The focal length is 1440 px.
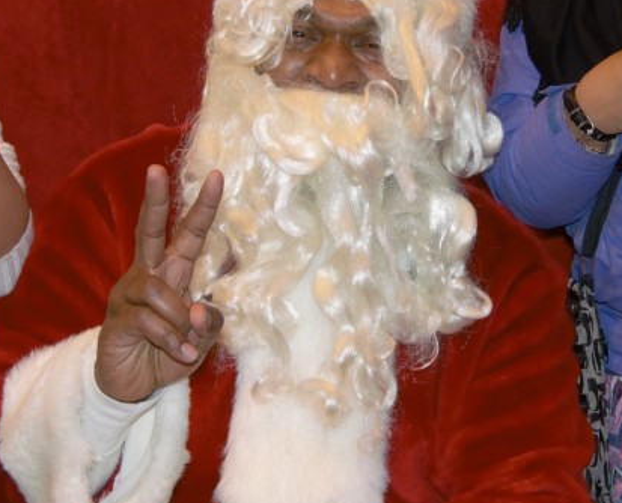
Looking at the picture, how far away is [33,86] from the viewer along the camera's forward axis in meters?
2.68

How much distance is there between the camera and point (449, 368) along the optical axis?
2029 mm

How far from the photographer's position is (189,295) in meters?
2.00

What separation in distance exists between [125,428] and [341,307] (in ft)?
1.10

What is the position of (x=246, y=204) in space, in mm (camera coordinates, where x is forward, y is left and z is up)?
(1989, 90, 66)

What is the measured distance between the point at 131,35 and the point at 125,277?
1.03 m

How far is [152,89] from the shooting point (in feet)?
8.84

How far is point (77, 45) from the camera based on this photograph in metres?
2.67

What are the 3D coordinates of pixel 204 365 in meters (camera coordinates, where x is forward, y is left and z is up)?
(2.01, 0.15, -0.16)

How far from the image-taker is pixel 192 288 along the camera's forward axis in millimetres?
2029

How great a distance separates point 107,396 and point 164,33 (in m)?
1.00

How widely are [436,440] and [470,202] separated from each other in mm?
343

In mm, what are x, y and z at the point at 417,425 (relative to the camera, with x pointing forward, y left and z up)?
(2021, -150, -243)

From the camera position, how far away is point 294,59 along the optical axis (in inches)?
78.6

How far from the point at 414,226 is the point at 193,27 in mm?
828

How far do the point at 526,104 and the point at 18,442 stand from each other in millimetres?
870

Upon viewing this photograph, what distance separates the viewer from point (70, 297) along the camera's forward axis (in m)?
2.06

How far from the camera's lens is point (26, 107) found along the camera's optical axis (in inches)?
106
